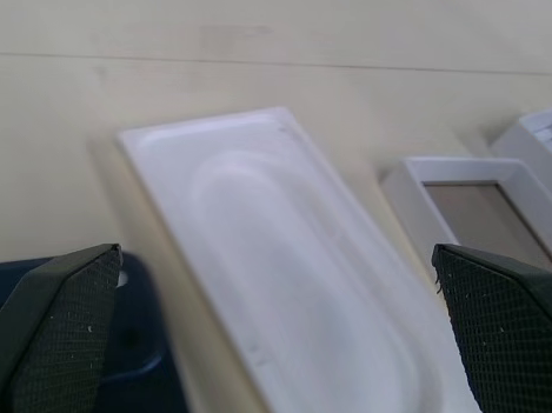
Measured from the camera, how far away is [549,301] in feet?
0.24

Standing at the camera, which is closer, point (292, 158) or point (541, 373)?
point (541, 373)

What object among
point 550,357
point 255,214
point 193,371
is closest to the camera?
point 550,357

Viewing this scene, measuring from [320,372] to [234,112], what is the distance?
129 millimetres

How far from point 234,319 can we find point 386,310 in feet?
0.21

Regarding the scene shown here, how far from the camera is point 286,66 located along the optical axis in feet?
0.89

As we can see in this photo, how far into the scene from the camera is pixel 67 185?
16.4 cm

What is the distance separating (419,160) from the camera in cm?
23.3

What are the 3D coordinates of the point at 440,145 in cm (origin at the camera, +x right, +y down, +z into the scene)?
(9.5, -3.5, 27.7)

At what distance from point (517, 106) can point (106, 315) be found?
0.35m

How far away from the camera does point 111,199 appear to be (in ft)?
0.55

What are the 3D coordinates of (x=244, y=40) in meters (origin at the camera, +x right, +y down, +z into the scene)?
(-0.019, -0.097, 0.273)

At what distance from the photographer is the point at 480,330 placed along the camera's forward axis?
0.286 feet

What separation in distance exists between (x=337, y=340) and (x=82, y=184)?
109 millimetres

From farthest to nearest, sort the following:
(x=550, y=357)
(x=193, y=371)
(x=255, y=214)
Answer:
(x=255, y=214), (x=193, y=371), (x=550, y=357)

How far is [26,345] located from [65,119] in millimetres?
146

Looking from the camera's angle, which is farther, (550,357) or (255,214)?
(255,214)

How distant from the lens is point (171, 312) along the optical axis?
0.489 feet

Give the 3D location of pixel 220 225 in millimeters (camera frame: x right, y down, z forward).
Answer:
(-21, 7, 179)

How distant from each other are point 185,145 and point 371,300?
101mm

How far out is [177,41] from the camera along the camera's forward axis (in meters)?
0.25

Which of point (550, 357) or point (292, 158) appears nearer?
point (550, 357)

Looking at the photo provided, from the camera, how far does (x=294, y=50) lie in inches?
11.29
